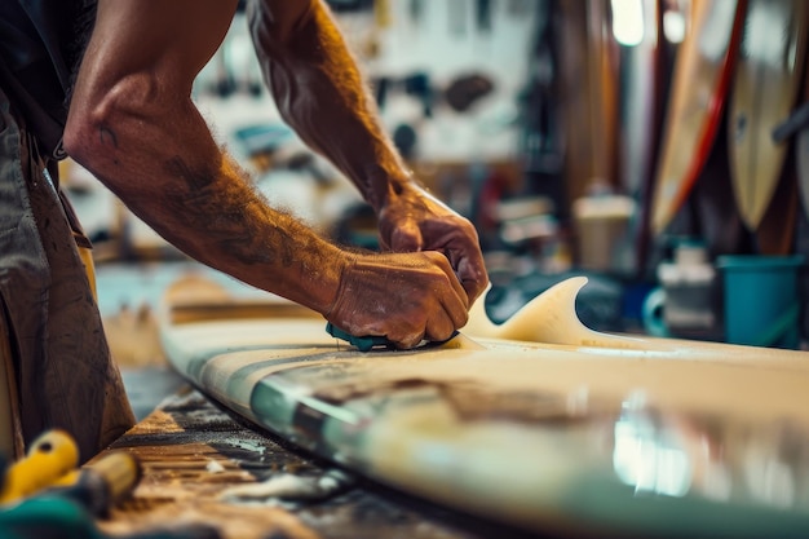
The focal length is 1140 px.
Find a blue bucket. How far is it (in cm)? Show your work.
Position in the image: (761, 300)
Endpoints: (751, 255), (772, 347)
Span in the image = √((772 − 751)² + (347 − 255)²) = 94 px
Physical span ≈ 28.0 cm
Depth = focal length × physical span ÷ span in the image = 1140 × 28.0 ÷ 94 = 339.6 cm
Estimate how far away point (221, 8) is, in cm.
176.5
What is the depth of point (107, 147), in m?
1.654
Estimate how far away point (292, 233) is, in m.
1.768
